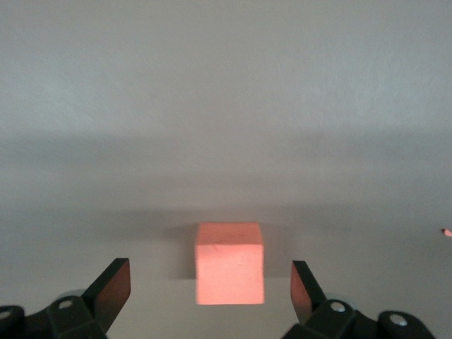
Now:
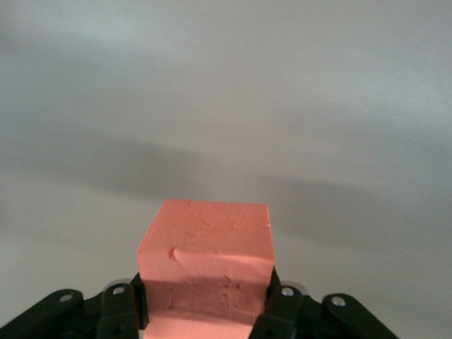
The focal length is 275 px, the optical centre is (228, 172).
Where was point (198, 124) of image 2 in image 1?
[49, 121]
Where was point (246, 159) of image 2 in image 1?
[107, 145]
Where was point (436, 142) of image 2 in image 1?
[283, 81]
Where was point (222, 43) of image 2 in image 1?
[47, 35]
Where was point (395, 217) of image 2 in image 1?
[276, 168]
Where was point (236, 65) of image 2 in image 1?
[68, 53]
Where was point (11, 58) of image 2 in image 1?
out of view
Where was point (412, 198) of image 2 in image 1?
[284, 143]
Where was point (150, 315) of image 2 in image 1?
moved
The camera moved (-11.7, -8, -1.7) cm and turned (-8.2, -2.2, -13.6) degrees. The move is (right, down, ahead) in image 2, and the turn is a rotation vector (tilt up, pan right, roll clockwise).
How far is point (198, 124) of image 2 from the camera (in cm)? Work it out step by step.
Same point in image 1: (49, 121)
Lens distortion: small
Without the rotation = (49, 121) rotated by (8.2, 2.2, 13.6) degrees = (77, 40)
Parallax in x = 77 − 198 = -121 px
Pixels from centre = 77 − 228 = -151 px
Depth = (focal length × move right − pixels from centre × move ahead) ÷ parallax = (275 × (-11.7) − (-151) × (-1.7)) ÷ (-121) = (-3217.5 − 256.7) ÷ (-121) = -3474.2 ÷ (-121) = 28.7 cm
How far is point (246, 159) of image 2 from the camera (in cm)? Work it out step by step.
Same point in image 1: (107, 145)
Lens distortion: small
Without the rotation = (107, 145) rotated by (8.2, 2.2, 13.6) degrees = (130, 78)
Parallax in x = 130 − 246 = -116 px
Pixels from centre = 130 − 228 = -98 px
Depth = (focal length × move right − pixels from centre × move ahead) ÷ parallax = (275 × (-11.7) − (-98) × (-1.7)) ÷ (-116) = (-3217.5 − 166.6) ÷ (-116) = -3384.1 ÷ (-116) = 29.2 cm
